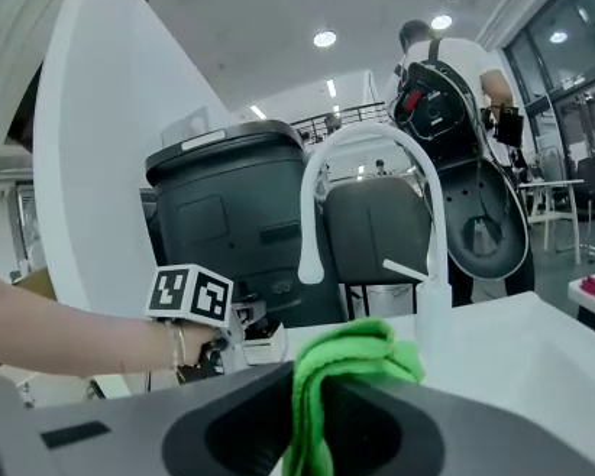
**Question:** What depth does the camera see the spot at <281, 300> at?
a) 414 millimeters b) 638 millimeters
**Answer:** b

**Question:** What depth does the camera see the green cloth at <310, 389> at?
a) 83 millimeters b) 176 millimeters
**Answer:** a

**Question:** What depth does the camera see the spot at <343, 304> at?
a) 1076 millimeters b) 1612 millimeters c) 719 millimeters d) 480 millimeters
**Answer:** c

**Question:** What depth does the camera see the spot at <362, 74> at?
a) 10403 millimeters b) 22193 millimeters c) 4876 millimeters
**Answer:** c

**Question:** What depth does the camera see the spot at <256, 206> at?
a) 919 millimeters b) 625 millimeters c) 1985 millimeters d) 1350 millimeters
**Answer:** b

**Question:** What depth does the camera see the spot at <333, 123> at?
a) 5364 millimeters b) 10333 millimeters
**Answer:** a

